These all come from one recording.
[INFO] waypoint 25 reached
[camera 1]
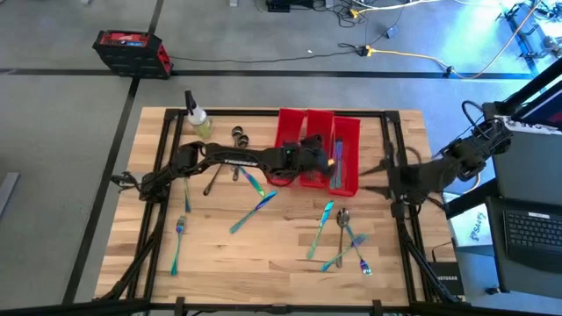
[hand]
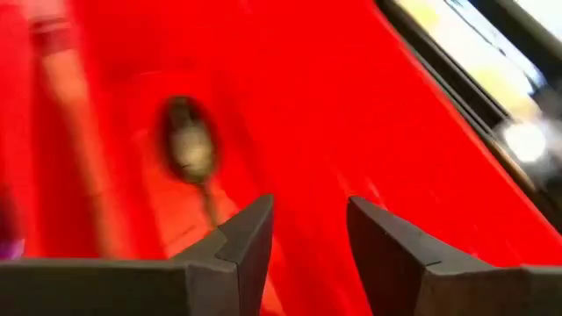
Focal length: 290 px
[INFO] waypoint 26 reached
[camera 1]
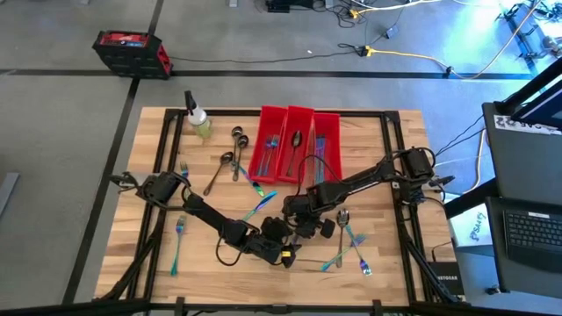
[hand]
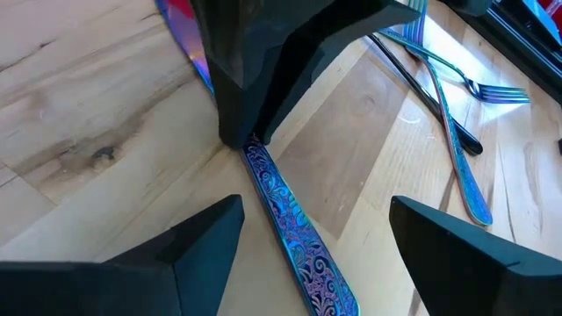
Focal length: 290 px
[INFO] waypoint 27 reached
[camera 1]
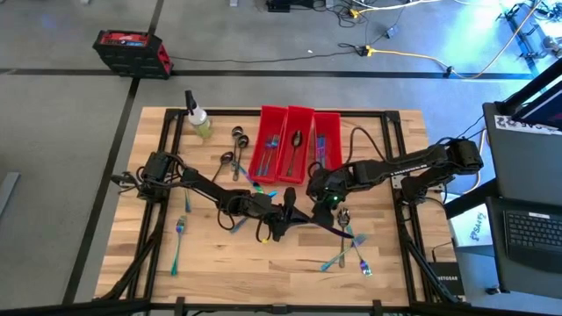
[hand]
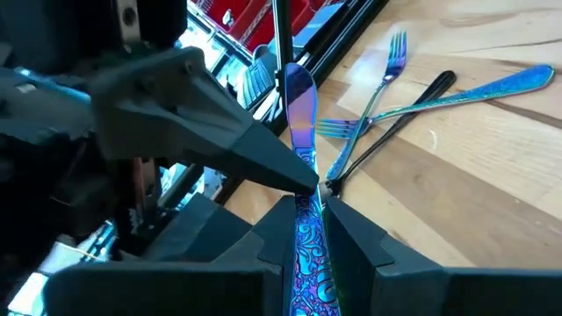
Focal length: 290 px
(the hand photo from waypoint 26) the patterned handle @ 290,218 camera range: 5 inches
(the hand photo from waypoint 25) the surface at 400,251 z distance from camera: 3 inches
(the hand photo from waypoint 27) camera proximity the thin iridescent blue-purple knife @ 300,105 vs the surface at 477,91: the thin iridescent blue-purple knife @ 300,105
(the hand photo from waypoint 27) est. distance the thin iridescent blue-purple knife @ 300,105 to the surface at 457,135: 5 inches
